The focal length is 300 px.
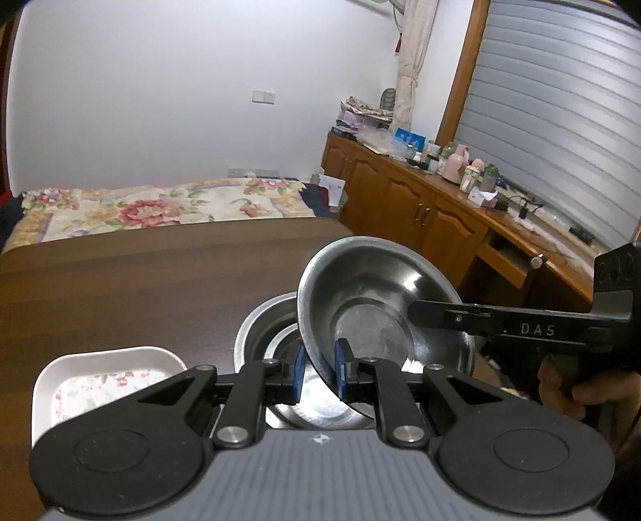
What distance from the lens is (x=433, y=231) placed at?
1.445 meters

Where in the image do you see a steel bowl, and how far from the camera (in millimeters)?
[373, 305], 221 millimeters

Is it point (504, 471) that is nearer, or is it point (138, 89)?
point (504, 471)

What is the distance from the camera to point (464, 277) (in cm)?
132.7

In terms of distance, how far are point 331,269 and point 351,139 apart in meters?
2.084

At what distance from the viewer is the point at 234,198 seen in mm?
1242

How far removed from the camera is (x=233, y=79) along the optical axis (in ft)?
5.285

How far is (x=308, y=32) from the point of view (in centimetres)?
158.5

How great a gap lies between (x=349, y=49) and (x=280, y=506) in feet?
8.227

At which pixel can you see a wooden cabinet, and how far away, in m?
[421,213], 1.506 m

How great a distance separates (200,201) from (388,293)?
3.773ft

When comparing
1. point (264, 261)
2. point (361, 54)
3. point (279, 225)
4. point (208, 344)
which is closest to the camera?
point (208, 344)

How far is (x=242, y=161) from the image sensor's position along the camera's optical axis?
79.96 inches

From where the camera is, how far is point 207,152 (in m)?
1.859

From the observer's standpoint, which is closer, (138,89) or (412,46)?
(138,89)

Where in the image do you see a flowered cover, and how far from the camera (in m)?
[152,204], 1.047 m

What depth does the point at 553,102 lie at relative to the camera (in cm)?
107.9

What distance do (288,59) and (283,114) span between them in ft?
1.402

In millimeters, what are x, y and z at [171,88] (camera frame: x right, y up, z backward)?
(-982, 1224, -1447)

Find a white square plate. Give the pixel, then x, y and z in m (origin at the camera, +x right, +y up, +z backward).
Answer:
(100, 355), at (-0.199, -0.068, -0.206)

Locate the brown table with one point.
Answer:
[140,273]

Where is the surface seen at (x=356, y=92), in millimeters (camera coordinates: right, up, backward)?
(252, 1491, -2051)
